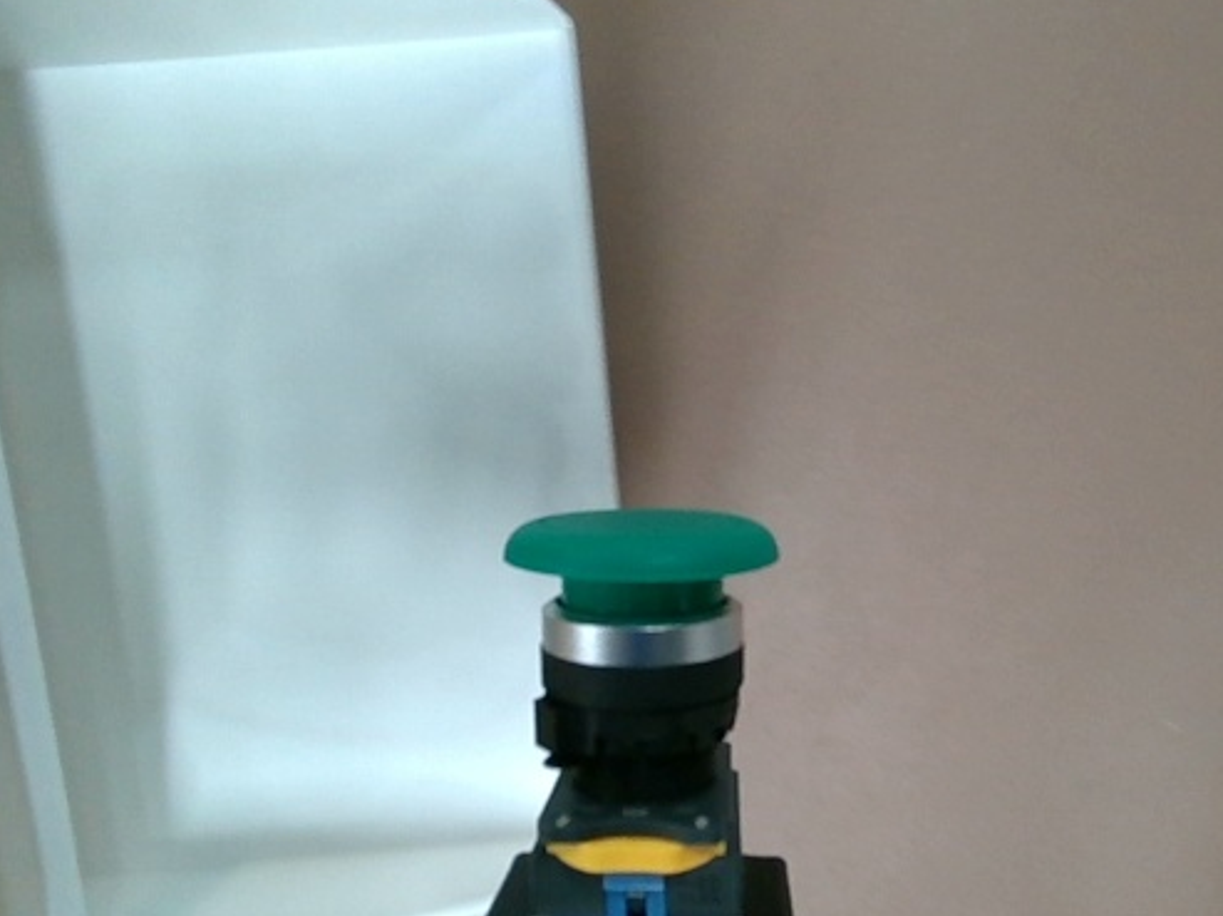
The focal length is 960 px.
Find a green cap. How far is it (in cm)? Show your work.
Location: (631, 564)
Edge pixels: (512, 565), (767, 565)
Span in pixels = 767 − 512 = 255 px
True span ≈ 3.4 cm
Depth = focal length × true span / span in pixels = 960 × 3.4 / 255 = 12.8 cm
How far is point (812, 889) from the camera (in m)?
0.40
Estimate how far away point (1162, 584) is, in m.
0.38
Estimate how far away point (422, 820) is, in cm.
30.9
